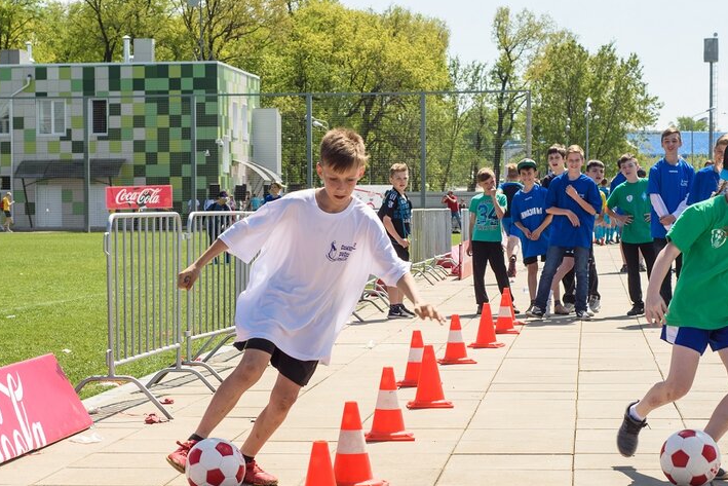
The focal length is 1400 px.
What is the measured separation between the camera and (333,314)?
23.5 ft

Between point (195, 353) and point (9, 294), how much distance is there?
9.34 m

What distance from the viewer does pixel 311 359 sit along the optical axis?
7.07 metres

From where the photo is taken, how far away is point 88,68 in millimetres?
68558

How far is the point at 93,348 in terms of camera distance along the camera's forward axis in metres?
14.3

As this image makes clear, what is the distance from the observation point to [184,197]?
60.1m

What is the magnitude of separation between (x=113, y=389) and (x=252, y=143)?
5964 cm

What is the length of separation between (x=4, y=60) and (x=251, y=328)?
69.3 meters

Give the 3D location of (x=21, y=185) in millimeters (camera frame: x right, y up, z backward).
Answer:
(-16141, 2694, -66793)

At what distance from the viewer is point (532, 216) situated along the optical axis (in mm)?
17511

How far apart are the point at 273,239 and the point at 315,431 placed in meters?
2.23

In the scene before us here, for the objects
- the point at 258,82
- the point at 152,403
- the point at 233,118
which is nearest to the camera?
the point at 152,403

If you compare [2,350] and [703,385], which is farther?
[2,350]

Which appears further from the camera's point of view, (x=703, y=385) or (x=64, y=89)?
(x=64, y=89)

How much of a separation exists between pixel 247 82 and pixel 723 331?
6596 centimetres

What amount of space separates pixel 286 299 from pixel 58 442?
7.93 ft

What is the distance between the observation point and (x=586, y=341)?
1458 cm

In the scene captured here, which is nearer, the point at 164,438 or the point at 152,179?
the point at 164,438

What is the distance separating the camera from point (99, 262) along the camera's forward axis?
106ft

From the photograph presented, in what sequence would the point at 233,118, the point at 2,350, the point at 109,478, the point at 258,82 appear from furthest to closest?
the point at 258,82, the point at 233,118, the point at 2,350, the point at 109,478

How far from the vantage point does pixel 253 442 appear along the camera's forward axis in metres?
7.31

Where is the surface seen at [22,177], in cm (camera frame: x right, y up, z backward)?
(-1589, 304, -6598)

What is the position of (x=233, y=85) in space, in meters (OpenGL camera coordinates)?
(-6.33, 7.63, -68.68)
